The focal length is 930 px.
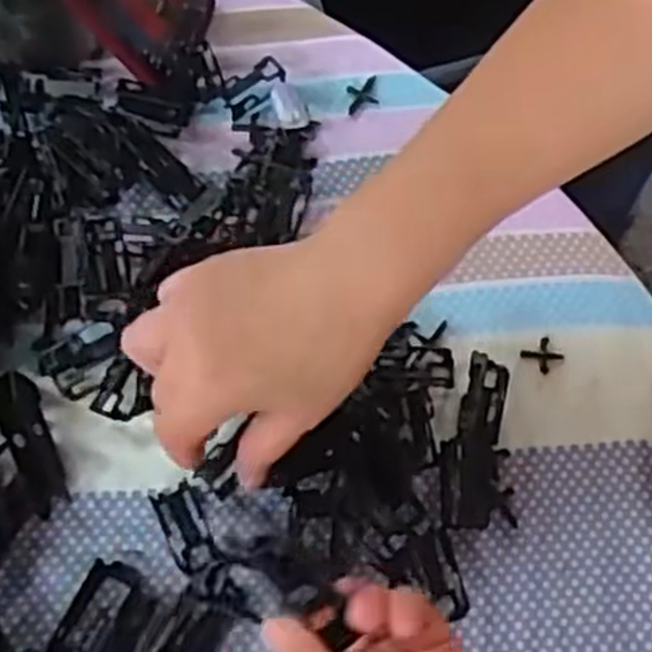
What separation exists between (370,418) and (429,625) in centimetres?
11.5

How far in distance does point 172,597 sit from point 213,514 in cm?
3.8

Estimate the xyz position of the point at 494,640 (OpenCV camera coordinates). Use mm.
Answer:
(75, 138, 425)

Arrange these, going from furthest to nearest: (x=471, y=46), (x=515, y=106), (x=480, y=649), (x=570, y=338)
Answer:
(x=471, y=46)
(x=570, y=338)
(x=480, y=649)
(x=515, y=106)

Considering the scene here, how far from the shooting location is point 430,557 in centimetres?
43.3

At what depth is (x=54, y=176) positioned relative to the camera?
0.490m

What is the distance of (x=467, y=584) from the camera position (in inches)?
16.99

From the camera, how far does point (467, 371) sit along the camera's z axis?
0.459 meters

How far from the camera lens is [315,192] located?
49.5 centimetres

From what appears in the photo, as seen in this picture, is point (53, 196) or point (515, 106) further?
point (53, 196)

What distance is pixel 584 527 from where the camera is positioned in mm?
437

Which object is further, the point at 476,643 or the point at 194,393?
the point at 476,643

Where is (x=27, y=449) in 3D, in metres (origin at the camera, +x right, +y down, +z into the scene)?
(-0.135, 0.055, 0.452)

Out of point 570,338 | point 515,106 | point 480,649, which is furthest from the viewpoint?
point 570,338

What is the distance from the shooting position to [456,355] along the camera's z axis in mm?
464

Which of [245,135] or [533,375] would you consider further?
[245,135]

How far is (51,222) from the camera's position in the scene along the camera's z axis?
0.488 meters

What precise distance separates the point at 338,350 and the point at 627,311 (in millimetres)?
179

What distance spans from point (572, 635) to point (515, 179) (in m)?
0.208

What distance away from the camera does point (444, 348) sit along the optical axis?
458 millimetres

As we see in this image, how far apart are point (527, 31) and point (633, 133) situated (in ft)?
0.198

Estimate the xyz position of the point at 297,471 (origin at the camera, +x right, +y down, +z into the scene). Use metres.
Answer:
(-0.012, 0.066, 0.447)

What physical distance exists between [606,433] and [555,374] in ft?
0.123
